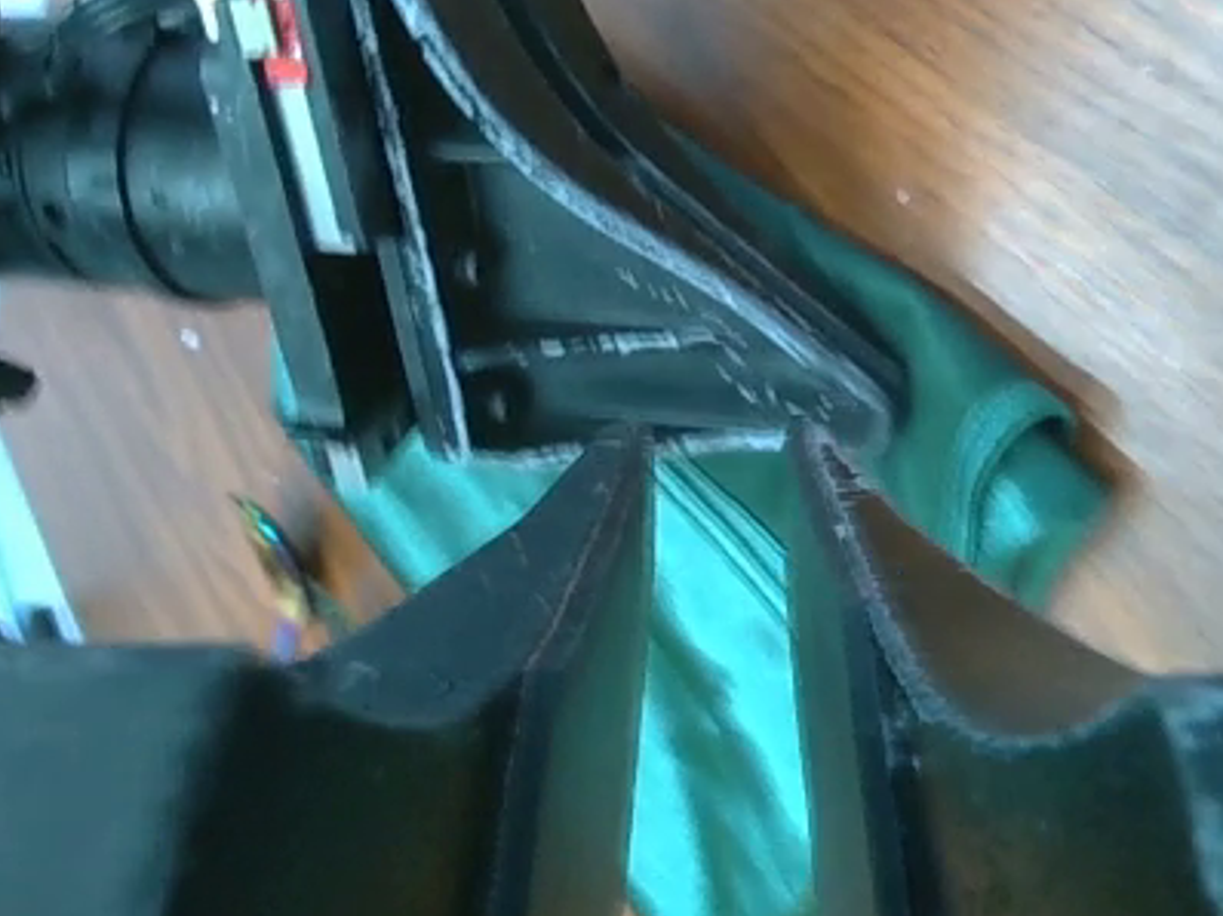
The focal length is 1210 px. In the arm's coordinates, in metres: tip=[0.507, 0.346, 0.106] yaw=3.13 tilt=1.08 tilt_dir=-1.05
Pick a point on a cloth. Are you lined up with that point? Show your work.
Cloth: pixel (978, 465)
Where the gripper would land if it went straight down: (1029, 400)
Gap right in the picture: about -0.008 m
Gap up in the picture: about -0.011 m
Picture right, in the arm's axes = (cos(yaw), sin(yaw)) = (cos(3.13), sin(3.13)) = (-1.000, 0.012)
Picture up, in the arm's axes = (-sin(yaw), cos(yaw)) = (-0.012, -1.000)
Move = gap right * picture right + gap up * picture up = -0.008 * (-1.000, 0.012) + (-0.011) * (-0.012, -1.000) = (0.008, 0.011) m
Target = tip + move = (0.507, 0.346) + (0.008, 0.011) = (0.515, 0.357) m
Length of the move = sqrt(0.008^2 + 0.011^2) = 0.014 m
Lined up (within 0.02 m)? 0.014 < 0.02, so yes
